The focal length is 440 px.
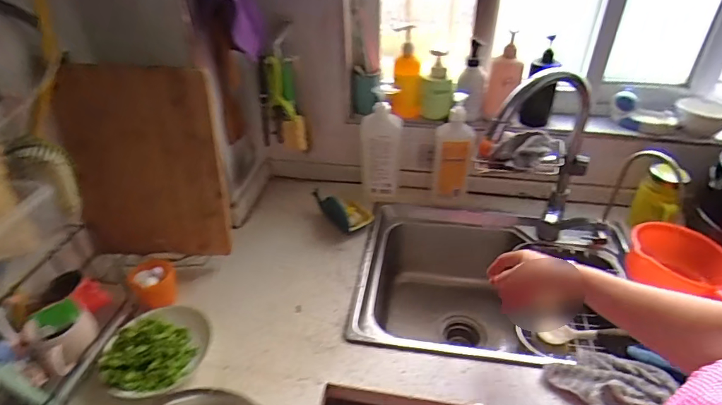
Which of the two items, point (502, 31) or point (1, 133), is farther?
point (502, 31)

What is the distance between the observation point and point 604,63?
0.988 metres

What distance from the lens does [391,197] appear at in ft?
3.666

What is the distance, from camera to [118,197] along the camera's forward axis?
82.4 centimetres

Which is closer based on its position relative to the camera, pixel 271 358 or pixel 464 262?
pixel 271 358

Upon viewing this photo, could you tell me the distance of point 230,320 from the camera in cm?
80.0

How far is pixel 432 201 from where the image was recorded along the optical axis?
1.123 metres

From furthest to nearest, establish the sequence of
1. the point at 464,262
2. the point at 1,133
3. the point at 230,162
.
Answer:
the point at 464,262 → the point at 230,162 → the point at 1,133

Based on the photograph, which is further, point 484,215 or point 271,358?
point 484,215

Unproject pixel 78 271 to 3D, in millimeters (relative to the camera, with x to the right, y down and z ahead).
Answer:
(-490, 119, 755)

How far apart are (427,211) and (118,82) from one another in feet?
2.333

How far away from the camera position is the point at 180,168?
2.670 feet

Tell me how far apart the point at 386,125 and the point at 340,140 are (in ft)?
0.533

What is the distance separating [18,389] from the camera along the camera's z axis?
23.72 inches

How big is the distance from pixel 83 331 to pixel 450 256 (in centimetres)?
80.0

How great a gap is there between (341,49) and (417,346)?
2.238ft

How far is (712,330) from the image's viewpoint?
17.30 inches

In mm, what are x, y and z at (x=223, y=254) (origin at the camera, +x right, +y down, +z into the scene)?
(-285, 108, 903)

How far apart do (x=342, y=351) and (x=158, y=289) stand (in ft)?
1.207

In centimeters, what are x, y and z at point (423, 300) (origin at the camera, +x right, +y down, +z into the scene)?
(16.5, 26.0, 114.9)

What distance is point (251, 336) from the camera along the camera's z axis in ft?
2.544

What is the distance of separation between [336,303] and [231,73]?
0.508 meters

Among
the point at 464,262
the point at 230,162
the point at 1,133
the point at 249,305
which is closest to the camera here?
the point at 1,133
